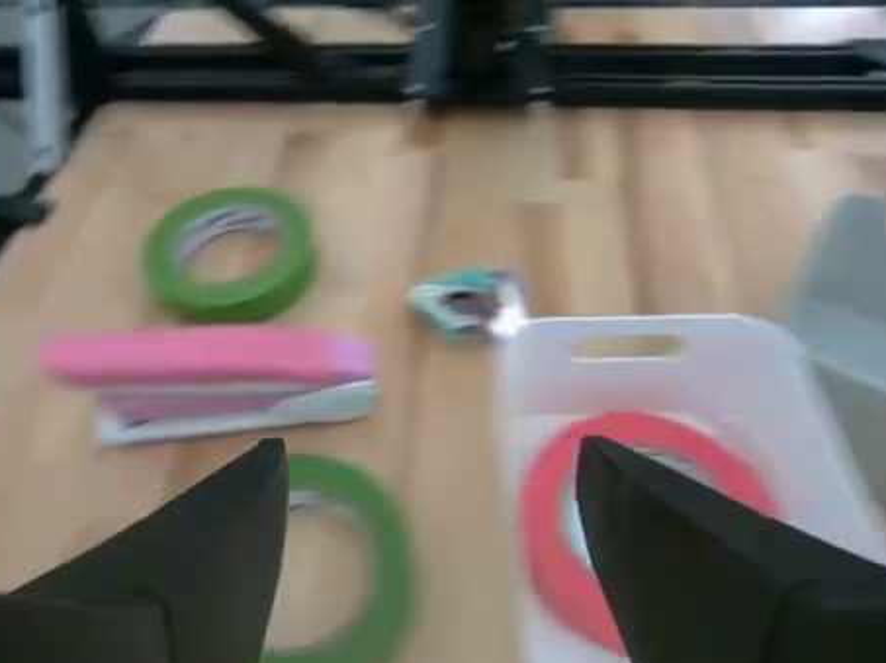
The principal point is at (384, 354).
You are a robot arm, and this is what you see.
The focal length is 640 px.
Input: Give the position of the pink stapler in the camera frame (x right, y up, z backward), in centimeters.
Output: (-10.2, -1.4, -33.3)
